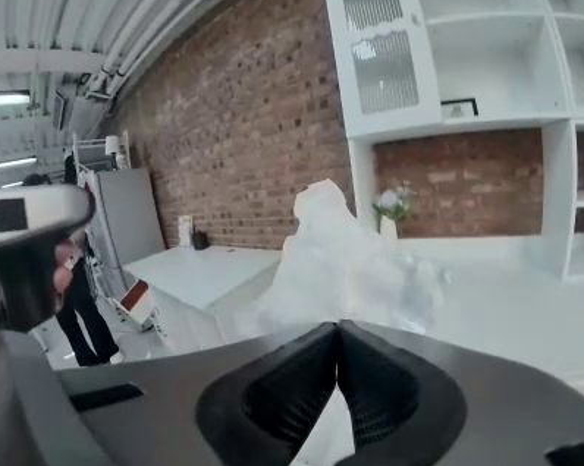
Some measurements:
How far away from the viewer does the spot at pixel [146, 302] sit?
The distance from the camera to the spot at pixel [146, 302] is 139.4 cm.
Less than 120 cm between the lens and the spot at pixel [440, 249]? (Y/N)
Y.
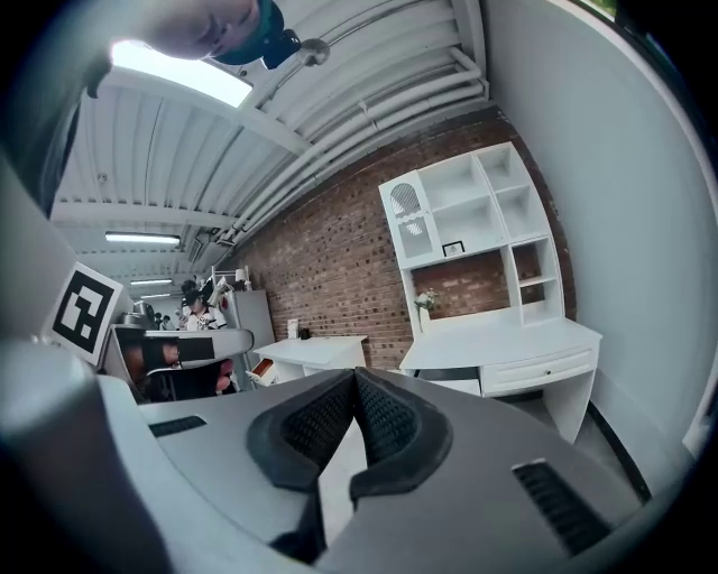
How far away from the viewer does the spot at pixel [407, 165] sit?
The distance from the camera to the spot at pixel [407, 165] is 132.6 cm.
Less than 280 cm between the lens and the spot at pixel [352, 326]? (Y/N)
Y.
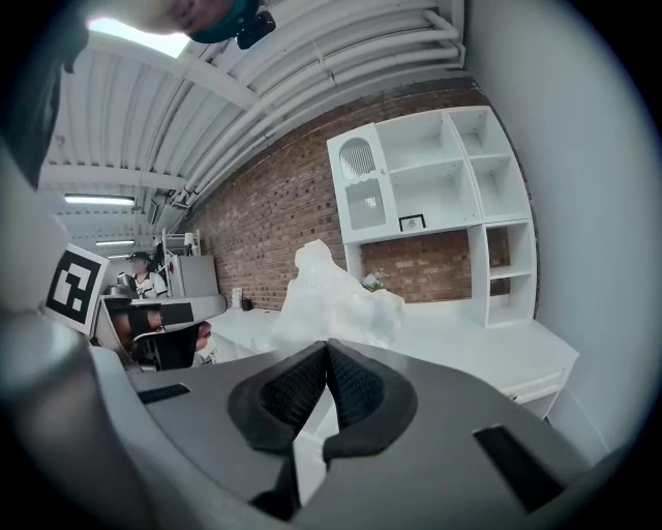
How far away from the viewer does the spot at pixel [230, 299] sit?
The distance from the camera to the spot at pixel [230, 299] is 189.2 cm.
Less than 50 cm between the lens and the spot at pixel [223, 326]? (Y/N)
N.
